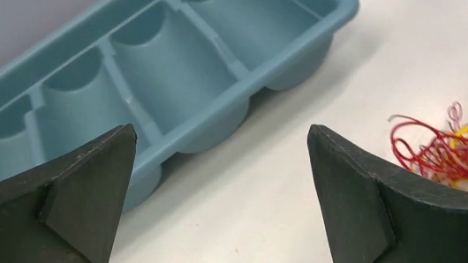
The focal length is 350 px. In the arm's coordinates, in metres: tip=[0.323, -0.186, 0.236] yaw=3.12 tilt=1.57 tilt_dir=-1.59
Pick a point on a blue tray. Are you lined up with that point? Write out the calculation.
Blue tray: pixel (233, 18)
Going straight down, the gripper lands at: (311, 255)
Error right in the image ≈ -0.064 m
Error up in the image ≈ 0.328 m
Image right, in the arm's axes = (cos(yaw), sin(yaw)) = (cos(3.12), sin(3.12)) = (-1.000, 0.022)
Image up, in the arm's axes = (-sin(yaw), cos(yaw)) = (-0.022, -1.000)
Move = error right × image right + error up × image up = -0.064 × (-1.000, 0.022) + 0.328 × (-0.022, -1.000) = (0.057, -0.329) m
Goal = tip + move = (0.323, -0.186) + (0.057, -0.329) = (0.380, -0.515) m
Length of the move = √(0.057² + (-0.329)²) = 0.334 m
Lined up (within 0.02 m)? 0.334 ≥ 0.02, so no
